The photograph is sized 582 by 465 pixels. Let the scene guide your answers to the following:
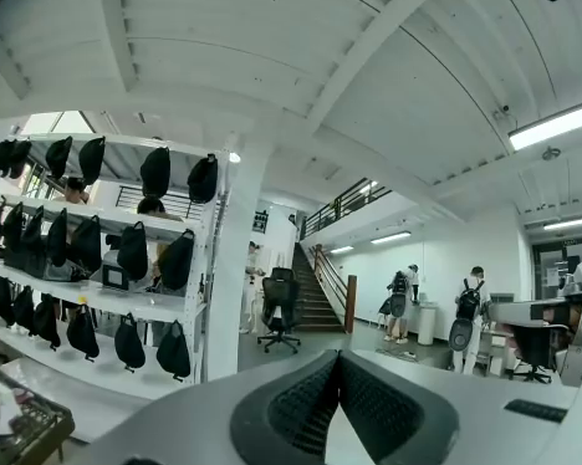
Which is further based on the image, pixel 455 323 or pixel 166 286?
pixel 455 323

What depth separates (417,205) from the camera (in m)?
2.60

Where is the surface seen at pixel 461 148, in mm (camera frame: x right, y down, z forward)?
(1832, -1043, 1528)

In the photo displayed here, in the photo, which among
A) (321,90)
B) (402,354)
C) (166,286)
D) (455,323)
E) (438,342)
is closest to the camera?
(166,286)

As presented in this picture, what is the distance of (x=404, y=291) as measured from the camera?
2907 mm

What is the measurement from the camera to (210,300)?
1.27 m

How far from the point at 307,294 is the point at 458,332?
326.3cm

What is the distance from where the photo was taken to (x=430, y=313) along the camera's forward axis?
8.320 feet

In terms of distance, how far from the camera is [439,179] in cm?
213.7

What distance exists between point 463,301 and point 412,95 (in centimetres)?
260.4

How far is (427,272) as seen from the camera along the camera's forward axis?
3141 millimetres

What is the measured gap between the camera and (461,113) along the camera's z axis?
118.0 centimetres

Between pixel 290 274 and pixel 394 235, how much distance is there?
264.9cm

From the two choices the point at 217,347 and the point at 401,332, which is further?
the point at 401,332

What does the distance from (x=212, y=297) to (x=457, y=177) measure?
10.205 ft

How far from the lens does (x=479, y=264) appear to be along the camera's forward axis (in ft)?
7.17

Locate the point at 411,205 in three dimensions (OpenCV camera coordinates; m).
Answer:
(1.930, -0.499, 2.698)

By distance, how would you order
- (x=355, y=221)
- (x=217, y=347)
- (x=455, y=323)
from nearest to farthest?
1. (x=217, y=347)
2. (x=455, y=323)
3. (x=355, y=221)

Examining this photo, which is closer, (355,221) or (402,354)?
(402,354)

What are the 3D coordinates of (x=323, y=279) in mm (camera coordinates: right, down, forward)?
(867, 1253, 4895)

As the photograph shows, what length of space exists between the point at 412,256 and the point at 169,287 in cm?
431.3

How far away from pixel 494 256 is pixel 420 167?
2029mm

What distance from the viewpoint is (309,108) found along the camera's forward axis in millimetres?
1749
